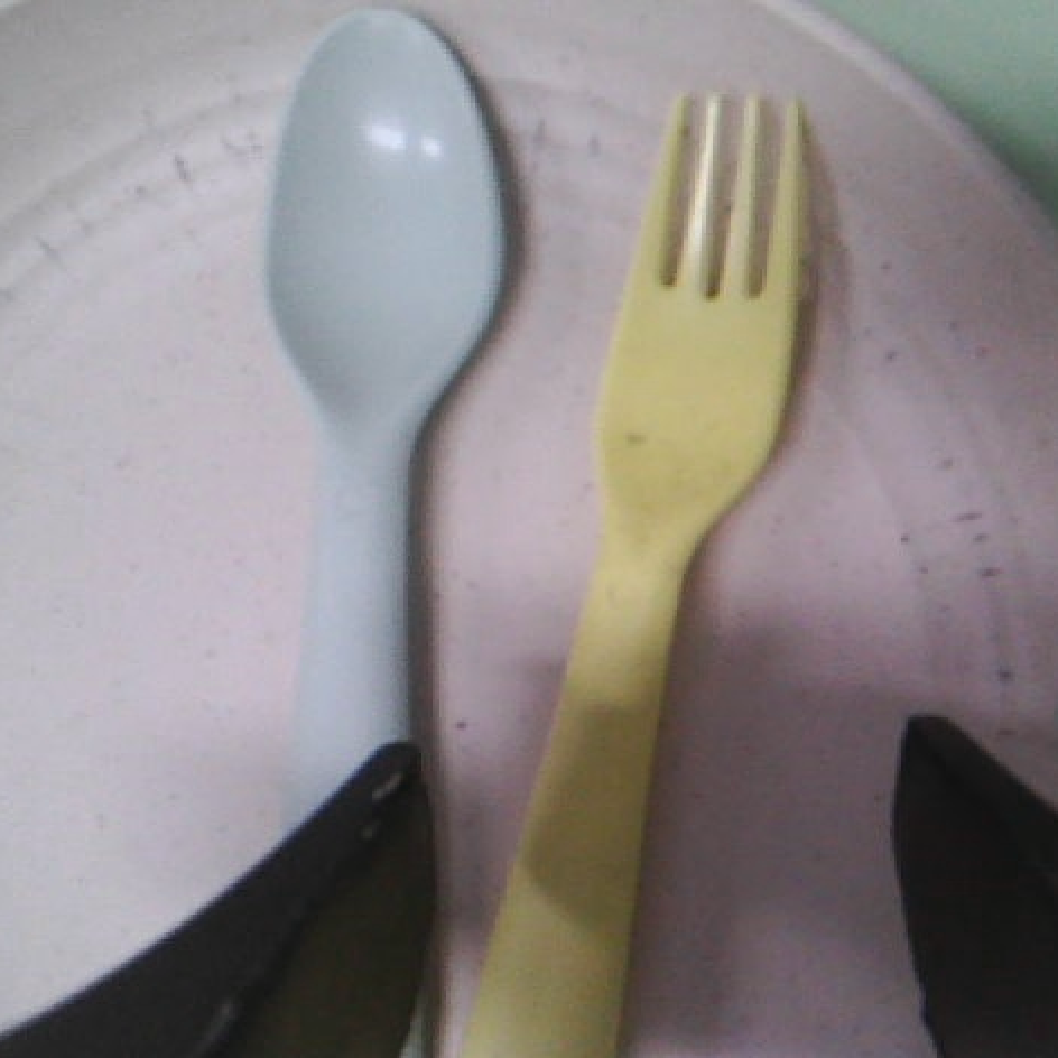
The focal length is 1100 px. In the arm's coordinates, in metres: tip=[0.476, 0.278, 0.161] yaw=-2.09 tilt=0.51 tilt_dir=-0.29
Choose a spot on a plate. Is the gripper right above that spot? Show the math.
Plate: at (964, 543)
Spot straight below the gripper: (707, 784)
Error right in the image ~ 0.035 m
Error up in the image ~ 0.031 m
Image right, in the arm's axes = (cos(yaw), sin(yaw)) = (cos(-2.09), sin(-2.09)) = (-0.496, -0.868)
Image up, in the arm's axes = (-sin(yaw), cos(yaw)) = (0.868, -0.496)
Move = error right * image right + error up * image up = 0.035 * (-0.496, -0.868) + 0.031 * (0.868, -0.496) = (0.010, -0.046) m
Goal = tip + move = (0.476, 0.278) + (0.010, -0.046) = (0.486, 0.232) m
Distance to move = sqrt(0.010**2 + (-0.046)**2) = 0.047 m
Lined up (within 0.02 m)? 0.047 >= 0.02, so no
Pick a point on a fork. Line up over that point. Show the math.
Fork: at (700, 353)
Spot straight below the gripper: (707, 784)
Error right in the image ~ 0.001 m
Error up in the image ~ 0.056 m
Image right, in the arm's axes = (cos(yaw), sin(yaw)) = (cos(-2.09), sin(-2.09)) = (-0.496, -0.868)
Image up, in the arm's axes = (-sin(yaw), cos(yaw)) = (0.868, -0.496)
Move = error right * image right + error up * image up = 0.001 * (-0.496, -0.868) + 0.056 * (0.868, -0.496) = (0.048, -0.029) m
Goal = tip + move = (0.476, 0.278) + (0.048, -0.029) = (0.524, 0.249) m
Distance to move = sqrt(0.048**2 + (-0.029)**2) = 0.056 m
Lined up already (within 0.02 m)? 0.056 >= 0.02, so no
